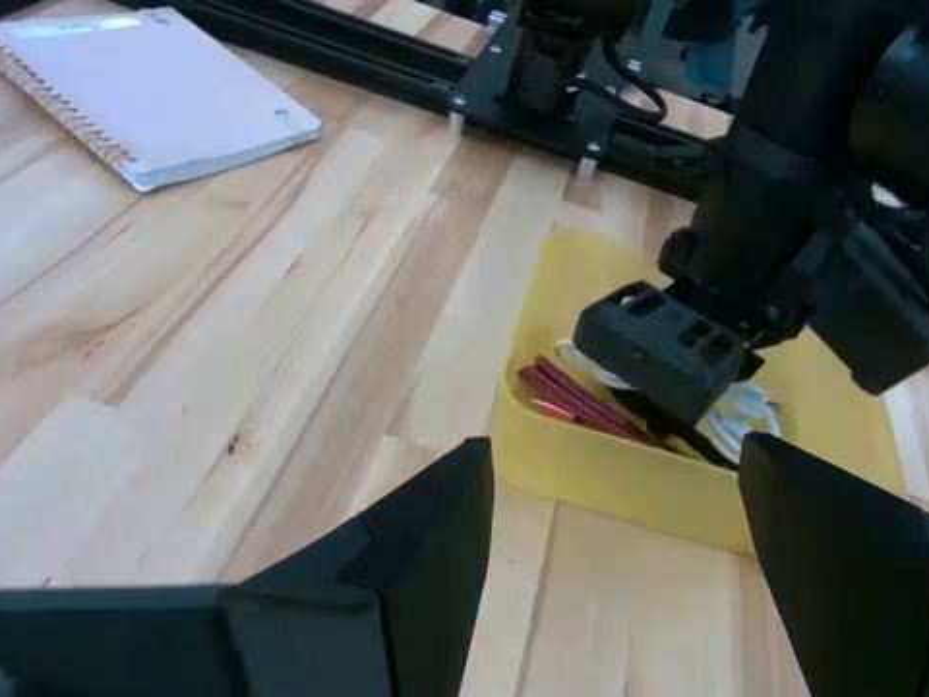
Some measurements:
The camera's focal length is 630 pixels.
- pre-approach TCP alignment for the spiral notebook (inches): left 10.0 and up 2.5
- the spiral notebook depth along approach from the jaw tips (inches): 12.8
